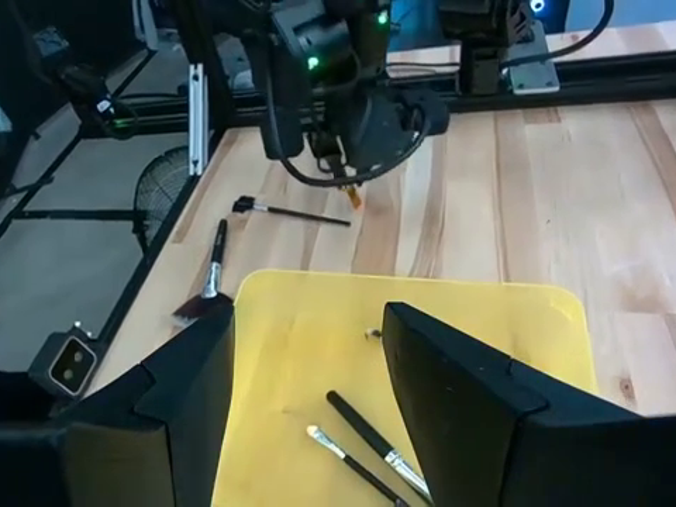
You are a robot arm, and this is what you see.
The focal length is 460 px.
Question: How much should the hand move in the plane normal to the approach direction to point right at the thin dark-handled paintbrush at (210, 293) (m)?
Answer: 0.078 m to the left, 0.153 m down

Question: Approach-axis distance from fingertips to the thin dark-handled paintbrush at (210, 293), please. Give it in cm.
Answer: about 33.2 cm

